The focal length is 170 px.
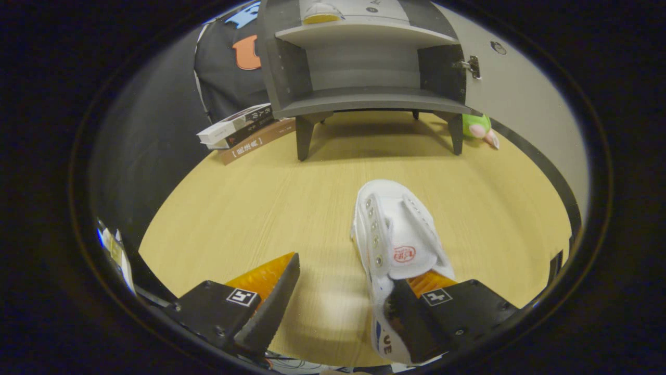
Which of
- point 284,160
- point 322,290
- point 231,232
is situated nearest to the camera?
point 322,290

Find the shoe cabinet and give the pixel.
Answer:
(364, 63)

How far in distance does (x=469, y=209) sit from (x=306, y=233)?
0.238 metres

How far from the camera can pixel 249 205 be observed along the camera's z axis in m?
0.248

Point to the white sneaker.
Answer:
[398, 245]

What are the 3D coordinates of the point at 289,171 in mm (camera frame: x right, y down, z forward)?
(-94, -39, 315)

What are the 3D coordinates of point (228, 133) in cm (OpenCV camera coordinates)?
(-29.5, -17.4, 35.6)

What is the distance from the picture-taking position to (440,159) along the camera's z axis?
0.293m

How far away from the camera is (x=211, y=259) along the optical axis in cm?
16.2

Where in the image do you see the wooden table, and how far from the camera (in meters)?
(250, 208), 0.244 meters

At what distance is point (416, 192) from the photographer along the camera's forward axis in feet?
0.770

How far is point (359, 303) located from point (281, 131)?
50.9cm

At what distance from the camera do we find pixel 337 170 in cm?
30.0

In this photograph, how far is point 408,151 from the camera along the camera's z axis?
32.9 cm

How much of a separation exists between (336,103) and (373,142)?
178mm

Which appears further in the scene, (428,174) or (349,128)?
(349,128)

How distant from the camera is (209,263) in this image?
15.6 cm

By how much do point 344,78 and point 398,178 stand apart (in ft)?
1.267

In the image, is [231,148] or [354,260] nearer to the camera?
[354,260]

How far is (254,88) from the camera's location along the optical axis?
1.971 ft
